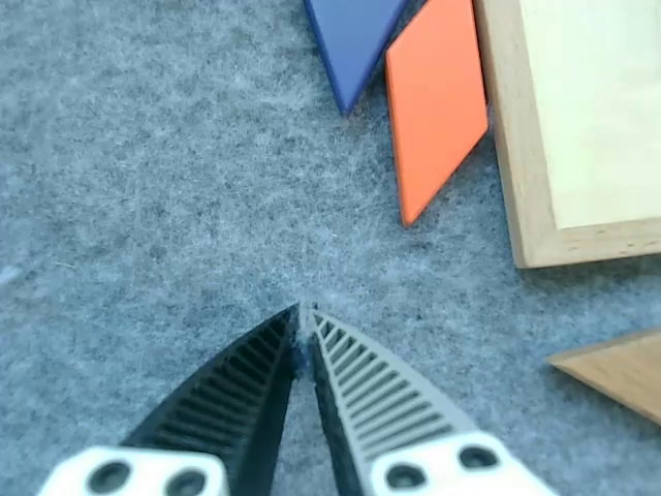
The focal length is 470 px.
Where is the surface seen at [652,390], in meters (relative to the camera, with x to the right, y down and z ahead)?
(0.079, 0.035, 0.115)

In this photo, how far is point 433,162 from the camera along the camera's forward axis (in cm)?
12.3

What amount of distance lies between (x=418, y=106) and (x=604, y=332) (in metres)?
0.078

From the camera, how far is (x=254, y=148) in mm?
134

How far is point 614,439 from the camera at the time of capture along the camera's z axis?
0.407 feet

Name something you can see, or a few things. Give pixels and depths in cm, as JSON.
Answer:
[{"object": "orange parallelogram", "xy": [434, 98], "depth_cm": 12.4}]

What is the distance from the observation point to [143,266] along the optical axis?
134 mm

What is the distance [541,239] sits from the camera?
0.120m

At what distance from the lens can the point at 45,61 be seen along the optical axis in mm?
139

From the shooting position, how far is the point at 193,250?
0.438ft

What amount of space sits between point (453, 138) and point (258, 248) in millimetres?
61

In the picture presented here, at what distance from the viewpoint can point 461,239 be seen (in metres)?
0.130

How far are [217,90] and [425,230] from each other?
7.2 cm

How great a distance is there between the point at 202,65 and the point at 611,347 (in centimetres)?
13.4

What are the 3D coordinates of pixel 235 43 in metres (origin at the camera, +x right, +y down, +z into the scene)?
(-0.028, -0.060, 0.136)
